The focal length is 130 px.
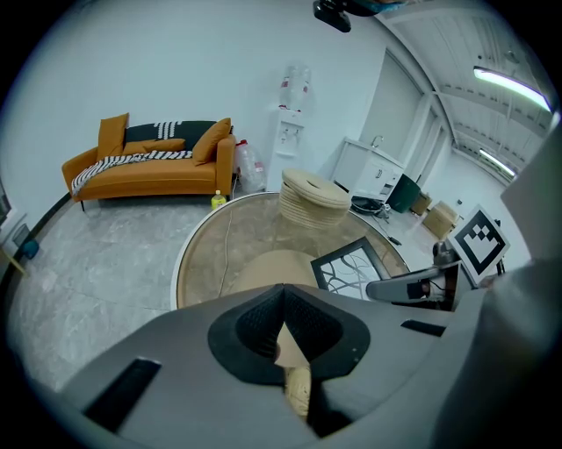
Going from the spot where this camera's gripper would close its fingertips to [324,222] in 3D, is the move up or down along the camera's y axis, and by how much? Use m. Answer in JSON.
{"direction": "up", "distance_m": 0.048}

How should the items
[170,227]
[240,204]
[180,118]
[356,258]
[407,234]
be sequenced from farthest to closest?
[407,234] → [180,118] → [170,227] → [240,204] → [356,258]

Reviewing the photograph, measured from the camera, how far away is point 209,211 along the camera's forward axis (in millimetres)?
1014

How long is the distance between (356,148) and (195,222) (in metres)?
1.968

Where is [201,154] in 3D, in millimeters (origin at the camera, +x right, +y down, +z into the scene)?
(-582, -465, 796)

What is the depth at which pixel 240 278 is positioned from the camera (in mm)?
450

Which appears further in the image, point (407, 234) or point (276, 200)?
point (407, 234)

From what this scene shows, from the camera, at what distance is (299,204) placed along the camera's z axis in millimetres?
329

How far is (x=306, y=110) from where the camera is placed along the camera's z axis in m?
1.278

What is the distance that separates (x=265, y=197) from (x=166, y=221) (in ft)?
2.936

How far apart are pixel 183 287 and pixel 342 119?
2156 millimetres

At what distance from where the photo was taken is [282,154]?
1.268 meters

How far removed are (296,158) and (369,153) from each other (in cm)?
89.8

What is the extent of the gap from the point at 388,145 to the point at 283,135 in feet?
7.579

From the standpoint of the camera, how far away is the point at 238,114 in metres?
1.143

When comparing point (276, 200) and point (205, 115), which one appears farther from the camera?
point (205, 115)

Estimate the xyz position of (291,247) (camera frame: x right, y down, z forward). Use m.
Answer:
(0.035, 0.133, 0.628)

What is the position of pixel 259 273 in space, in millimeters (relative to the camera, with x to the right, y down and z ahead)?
(-94, 205, 488)

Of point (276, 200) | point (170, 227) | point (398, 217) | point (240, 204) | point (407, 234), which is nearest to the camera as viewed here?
point (240, 204)

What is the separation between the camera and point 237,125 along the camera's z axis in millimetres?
1215

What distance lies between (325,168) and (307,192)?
5.995ft

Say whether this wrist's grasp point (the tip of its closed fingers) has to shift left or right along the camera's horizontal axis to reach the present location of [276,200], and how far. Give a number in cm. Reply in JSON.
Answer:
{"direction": "left", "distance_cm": 3.7}

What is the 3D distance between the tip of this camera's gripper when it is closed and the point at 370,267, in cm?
14.3

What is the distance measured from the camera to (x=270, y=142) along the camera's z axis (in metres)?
1.251

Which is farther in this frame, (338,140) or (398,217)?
(398,217)

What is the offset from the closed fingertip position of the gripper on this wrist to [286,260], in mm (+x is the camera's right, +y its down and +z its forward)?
(5, 122, 460)

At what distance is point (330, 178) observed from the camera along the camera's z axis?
201.2 centimetres
